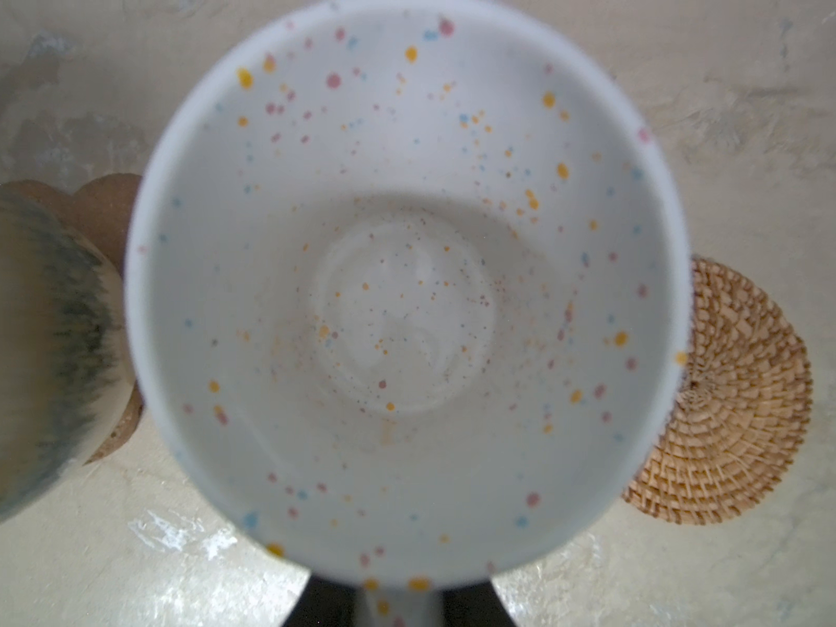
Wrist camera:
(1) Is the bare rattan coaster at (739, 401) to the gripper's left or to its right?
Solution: Right, no doubt.
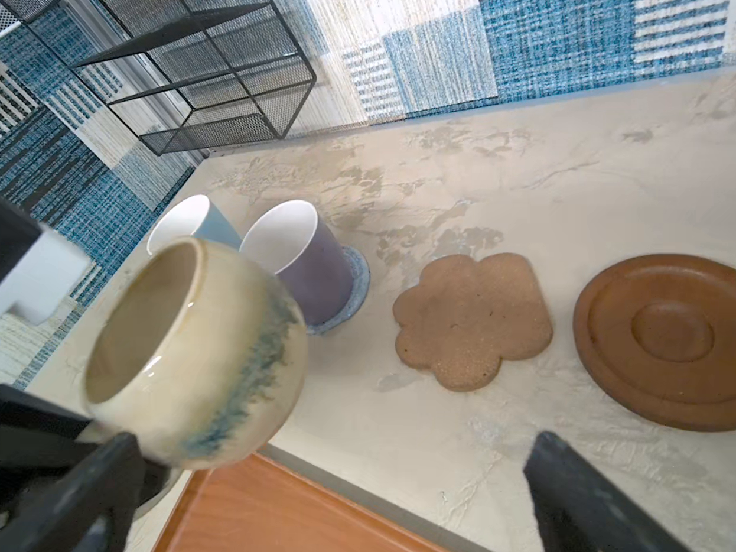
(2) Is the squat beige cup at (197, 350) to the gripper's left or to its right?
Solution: Left, no doubt.
